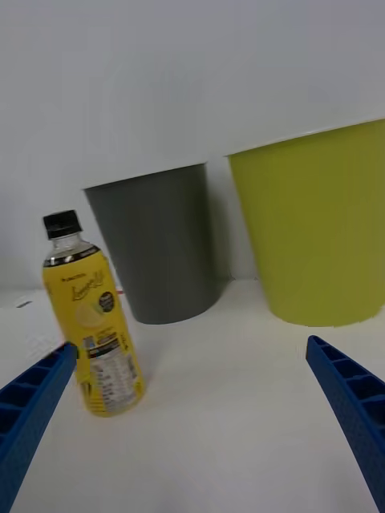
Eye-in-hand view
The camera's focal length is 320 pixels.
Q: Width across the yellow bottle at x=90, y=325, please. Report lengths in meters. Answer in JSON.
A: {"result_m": 0.059}
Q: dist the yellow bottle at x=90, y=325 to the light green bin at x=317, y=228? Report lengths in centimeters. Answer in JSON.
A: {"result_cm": 26.3}
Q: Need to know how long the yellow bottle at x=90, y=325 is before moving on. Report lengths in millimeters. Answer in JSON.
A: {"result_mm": 206}
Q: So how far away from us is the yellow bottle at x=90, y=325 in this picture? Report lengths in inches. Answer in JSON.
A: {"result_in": 11.4}
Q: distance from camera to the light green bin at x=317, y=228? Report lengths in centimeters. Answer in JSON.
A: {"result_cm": 35.6}
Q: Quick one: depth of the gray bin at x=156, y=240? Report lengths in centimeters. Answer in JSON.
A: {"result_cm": 44.9}
